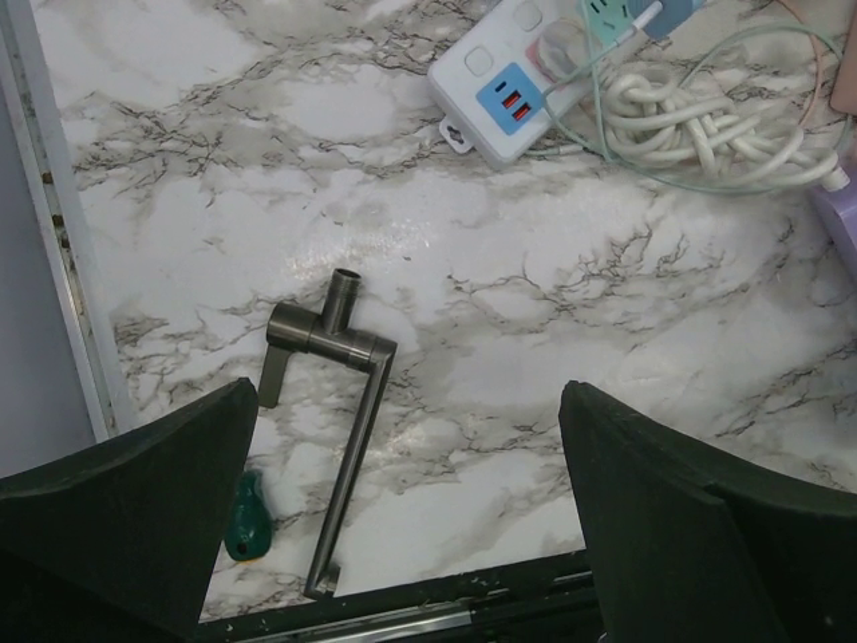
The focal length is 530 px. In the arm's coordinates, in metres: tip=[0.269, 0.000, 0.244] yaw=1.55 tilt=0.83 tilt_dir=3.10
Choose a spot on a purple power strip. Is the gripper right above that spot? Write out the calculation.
Purple power strip: at (832, 201)
Spot straight below the gripper: (417, 341)
Gap right in the picture ≈ 0.260 m
Gap up in the picture ≈ 0.089 m
Picture right, in the arm's axes = (cos(yaw), sin(yaw)) = (cos(1.55), sin(1.55)) = (0.021, 1.000)
Picture up, in the arm's axes = (-sin(yaw), cos(yaw)) = (-1.000, 0.021)
Move = gap right × picture right + gap up × picture up = 0.260 × (0.021, 1.000) + 0.089 × (-1.000, 0.021) = (-0.084, 0.262) m
Target = tip + move = (0.269, 0.000) + (-0.084, 0.262) = (0.185, 0.262) m
Length of the move = √((-0.084)² + 0.262²) = 0.275 m
Lined up (within 0.02 m)? 0.275 ≥ 0.02, so no
